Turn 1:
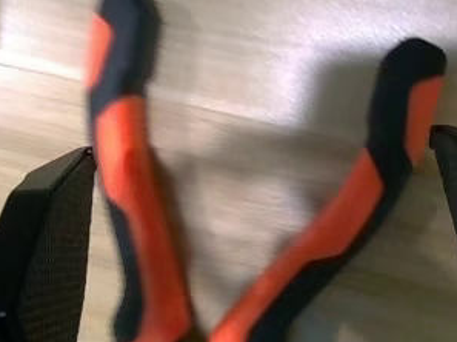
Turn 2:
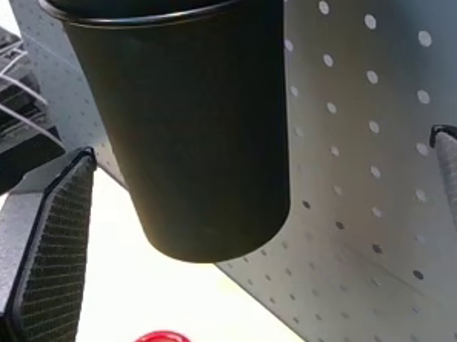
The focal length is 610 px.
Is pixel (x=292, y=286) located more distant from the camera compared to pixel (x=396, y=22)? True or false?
true

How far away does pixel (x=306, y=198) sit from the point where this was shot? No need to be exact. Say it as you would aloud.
thirty-one centimetres

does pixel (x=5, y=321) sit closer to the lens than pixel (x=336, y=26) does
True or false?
true

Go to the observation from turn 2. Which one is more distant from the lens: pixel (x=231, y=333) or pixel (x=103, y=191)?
pixel (x=103, y=191)

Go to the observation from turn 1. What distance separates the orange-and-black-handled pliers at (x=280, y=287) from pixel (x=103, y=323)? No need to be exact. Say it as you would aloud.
six centimetres

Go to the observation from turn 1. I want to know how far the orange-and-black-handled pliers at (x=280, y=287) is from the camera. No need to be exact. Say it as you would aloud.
sixteen centimetres

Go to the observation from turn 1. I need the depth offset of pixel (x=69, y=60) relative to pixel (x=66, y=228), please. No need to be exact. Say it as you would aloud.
eight centimetres

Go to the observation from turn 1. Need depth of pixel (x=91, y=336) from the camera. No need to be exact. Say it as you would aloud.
nineteen centimetres

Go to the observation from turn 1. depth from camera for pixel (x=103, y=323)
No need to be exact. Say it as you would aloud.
nineteen centimetres

